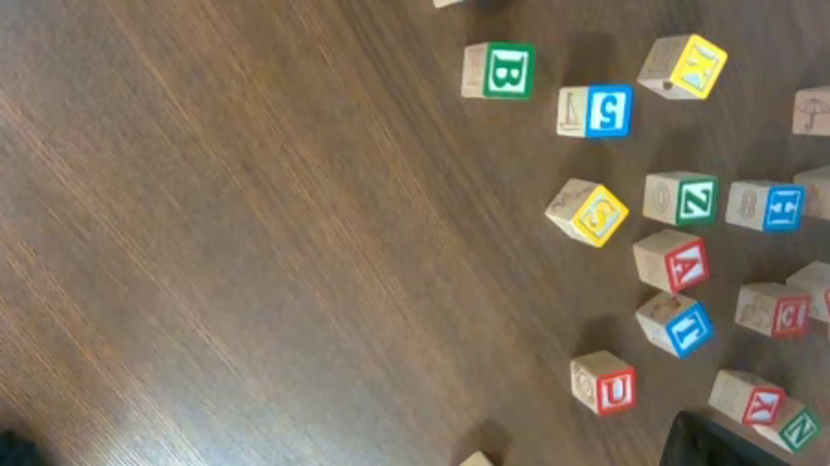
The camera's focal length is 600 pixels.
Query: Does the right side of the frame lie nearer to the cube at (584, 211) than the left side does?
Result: Yes
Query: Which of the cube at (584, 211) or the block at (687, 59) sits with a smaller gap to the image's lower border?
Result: The cube
